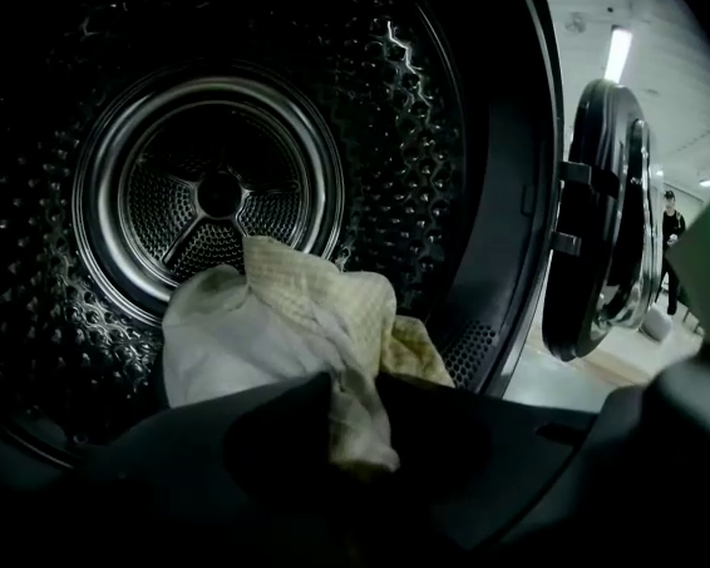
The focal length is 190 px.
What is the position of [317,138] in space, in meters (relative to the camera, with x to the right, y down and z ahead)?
(-0.085, -0.340, 0.372)

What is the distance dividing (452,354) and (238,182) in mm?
465

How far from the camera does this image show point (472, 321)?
0.531ft

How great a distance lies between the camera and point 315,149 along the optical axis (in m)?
0.383

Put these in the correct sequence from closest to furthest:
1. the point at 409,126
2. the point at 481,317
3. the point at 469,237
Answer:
the point at 481,317 → the point at 469,237 → the point at 409,126

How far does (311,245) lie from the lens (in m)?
0.468

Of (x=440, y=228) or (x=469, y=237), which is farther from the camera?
(x=440, y=228)

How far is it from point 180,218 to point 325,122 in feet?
1.256

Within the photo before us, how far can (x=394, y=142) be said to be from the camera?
0.300 m

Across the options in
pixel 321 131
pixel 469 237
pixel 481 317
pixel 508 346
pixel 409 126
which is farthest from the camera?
pixel 321 131

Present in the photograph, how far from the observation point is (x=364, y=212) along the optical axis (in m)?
0.423

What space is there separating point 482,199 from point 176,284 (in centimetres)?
53.3

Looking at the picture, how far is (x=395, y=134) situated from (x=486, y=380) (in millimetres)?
387

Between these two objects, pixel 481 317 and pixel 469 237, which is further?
pixel 469 237

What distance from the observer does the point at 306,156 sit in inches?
15.18

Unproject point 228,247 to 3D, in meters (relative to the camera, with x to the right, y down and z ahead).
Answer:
(-0.275, -0.080, 0.364)

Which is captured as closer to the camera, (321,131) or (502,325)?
(502,325)

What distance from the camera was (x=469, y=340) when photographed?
0.493 ft

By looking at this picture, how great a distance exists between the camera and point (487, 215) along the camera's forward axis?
0.164 meters

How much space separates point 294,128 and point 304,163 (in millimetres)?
85

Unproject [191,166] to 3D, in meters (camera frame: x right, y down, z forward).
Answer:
(-0.317, -0.230, 0.261)

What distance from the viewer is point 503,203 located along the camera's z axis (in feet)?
0.483

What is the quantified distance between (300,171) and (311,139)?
0.258ft
